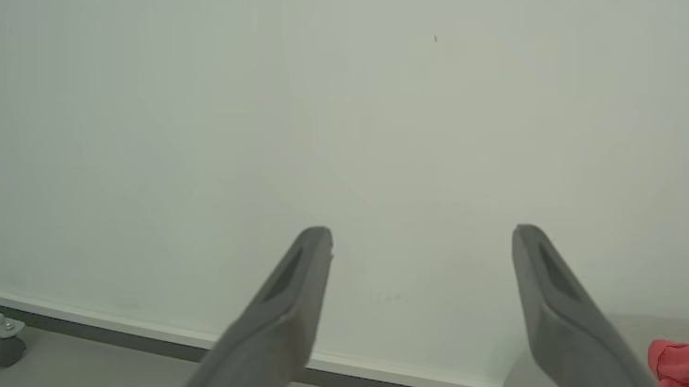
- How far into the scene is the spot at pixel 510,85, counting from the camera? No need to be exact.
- 0.53 m.
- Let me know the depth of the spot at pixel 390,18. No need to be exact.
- 0.56 m.
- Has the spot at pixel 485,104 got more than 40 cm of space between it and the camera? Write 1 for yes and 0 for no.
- 1
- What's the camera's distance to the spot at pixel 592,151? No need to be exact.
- 0.52 m.
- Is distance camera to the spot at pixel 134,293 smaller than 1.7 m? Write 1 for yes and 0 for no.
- 1
